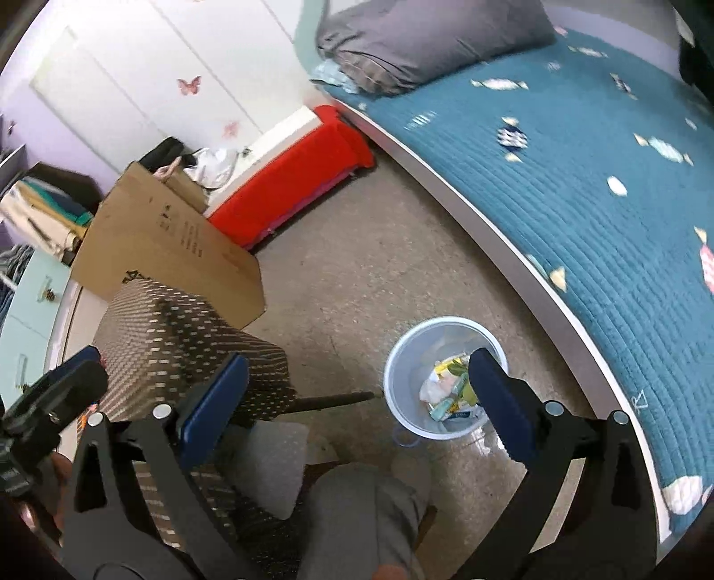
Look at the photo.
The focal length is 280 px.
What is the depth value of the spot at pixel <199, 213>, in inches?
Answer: 42.1
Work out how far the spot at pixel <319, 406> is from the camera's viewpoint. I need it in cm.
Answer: 52.5
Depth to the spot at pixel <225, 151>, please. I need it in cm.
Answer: 117.5
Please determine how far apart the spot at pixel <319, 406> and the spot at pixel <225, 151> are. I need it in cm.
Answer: 125.5
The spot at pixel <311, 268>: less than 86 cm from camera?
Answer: nope
